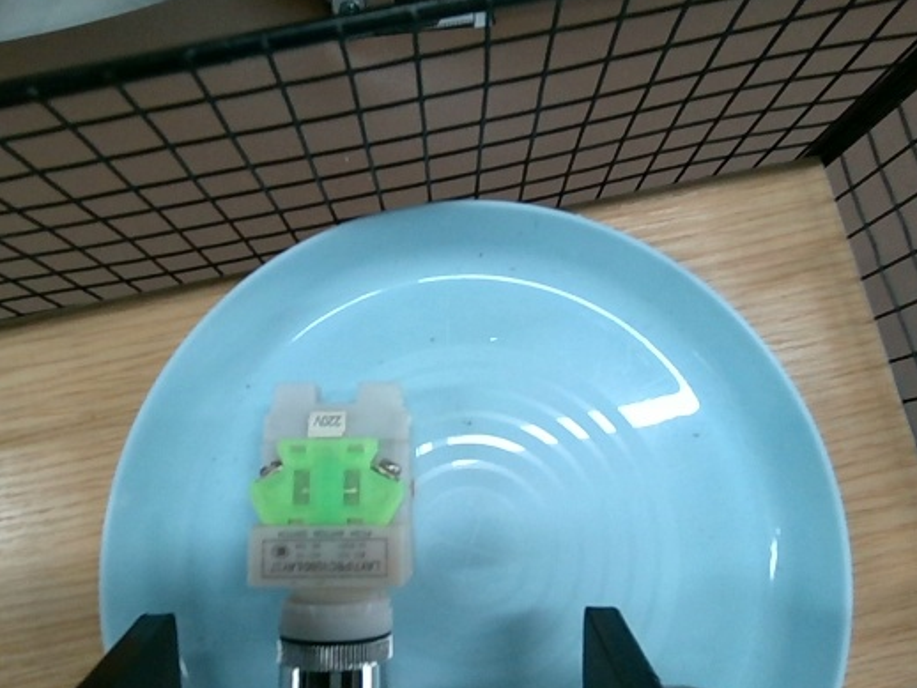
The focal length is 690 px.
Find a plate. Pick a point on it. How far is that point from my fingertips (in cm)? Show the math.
Where the fingertips would meet: pixel (385, 625), depth ≈ 16.4 cm
Plate: pixel (616, 519), depth ≈ 19.0 cm
Ahead = object depth − fingertip depth = 19.0 − 16.4 = 2.6 cm
Right of the fingertips ≈ 6.2 cm
Down from the fingertips ≈ -2.0 cm
Straight-line distance = √(ahead² + right² + down²) = √(2.6² + 6.2² + (-2.0)²) = 7.0 cm
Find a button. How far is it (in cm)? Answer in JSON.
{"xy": [333, 538], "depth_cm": 15.9}
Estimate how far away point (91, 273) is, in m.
0.199
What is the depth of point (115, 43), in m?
0.391
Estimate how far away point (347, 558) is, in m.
0.159
